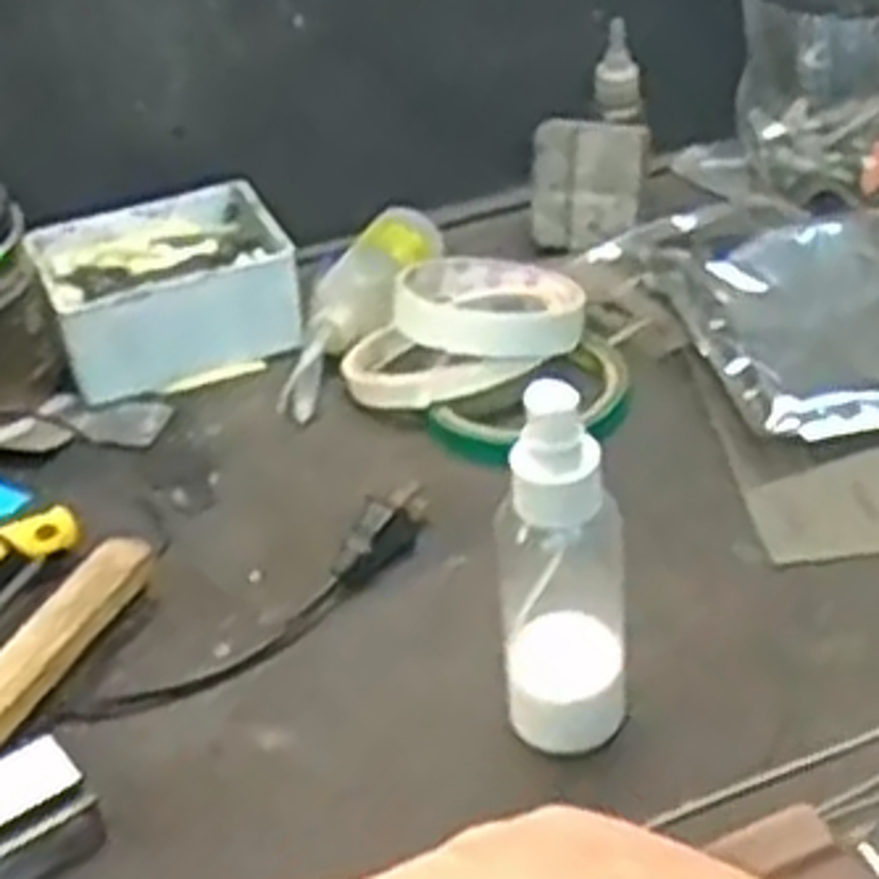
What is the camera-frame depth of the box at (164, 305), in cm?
70.5
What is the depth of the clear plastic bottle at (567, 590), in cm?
50.1
